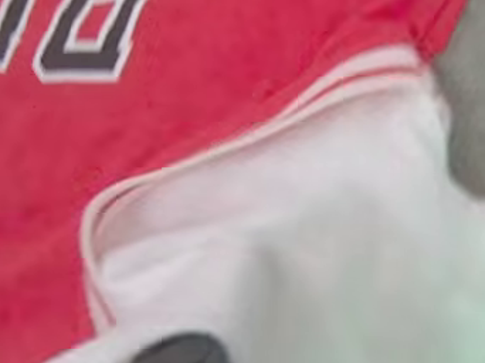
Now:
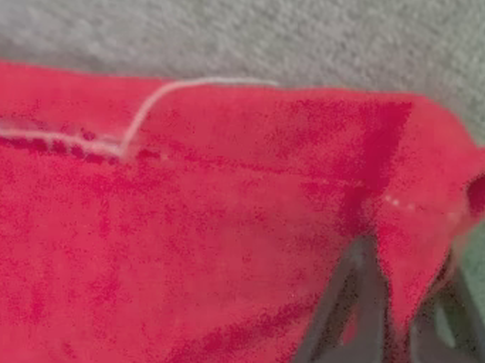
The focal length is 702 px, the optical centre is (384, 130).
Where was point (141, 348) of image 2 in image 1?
out of view
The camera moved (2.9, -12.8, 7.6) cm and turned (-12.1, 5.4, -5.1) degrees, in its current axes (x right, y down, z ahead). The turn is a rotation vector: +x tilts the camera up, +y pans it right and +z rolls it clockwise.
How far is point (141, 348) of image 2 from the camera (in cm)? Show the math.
Match in image 1: out of view, so can't triangulate
Depth ≈ 10.4 cm
